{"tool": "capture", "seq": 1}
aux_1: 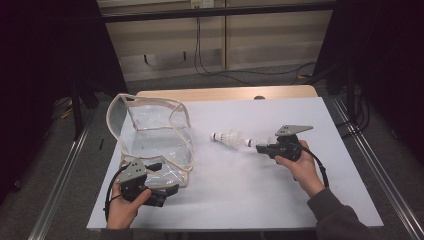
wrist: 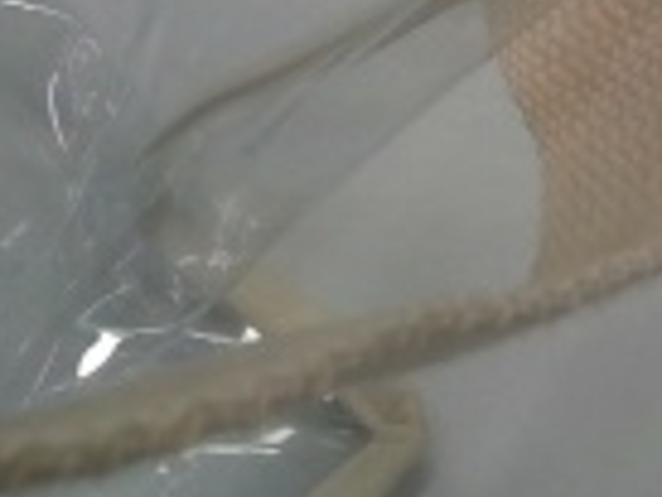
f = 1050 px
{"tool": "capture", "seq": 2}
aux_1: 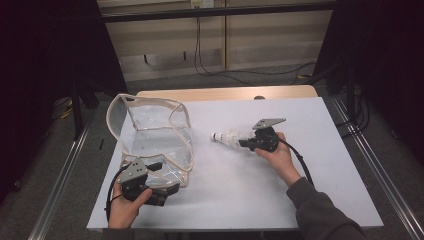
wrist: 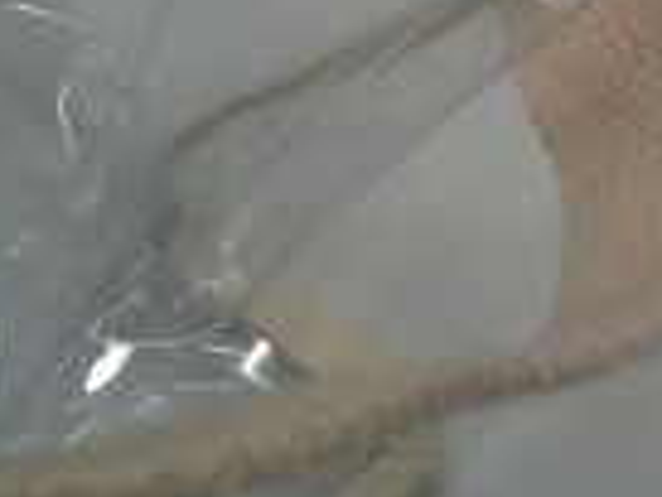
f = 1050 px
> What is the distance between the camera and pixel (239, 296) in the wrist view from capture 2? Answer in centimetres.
20.0 cm
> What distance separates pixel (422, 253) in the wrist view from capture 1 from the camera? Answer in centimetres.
21.8 cm
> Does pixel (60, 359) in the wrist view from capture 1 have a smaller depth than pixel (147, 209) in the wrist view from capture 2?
yep
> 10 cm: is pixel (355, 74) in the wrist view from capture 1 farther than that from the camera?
yep
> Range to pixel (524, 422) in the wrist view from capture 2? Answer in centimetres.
19.5 cm
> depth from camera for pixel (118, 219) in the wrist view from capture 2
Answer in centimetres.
21.6 cm
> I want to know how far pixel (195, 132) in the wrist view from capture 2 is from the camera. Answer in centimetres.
22.8 cm
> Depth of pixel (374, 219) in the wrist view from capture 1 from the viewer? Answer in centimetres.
22.2 cm
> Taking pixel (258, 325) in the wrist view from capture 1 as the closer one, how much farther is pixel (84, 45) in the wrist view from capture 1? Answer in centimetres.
5.2 cm
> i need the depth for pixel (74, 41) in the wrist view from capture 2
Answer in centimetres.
24.9 cm
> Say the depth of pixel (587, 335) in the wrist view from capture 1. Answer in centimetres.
20.9 cm
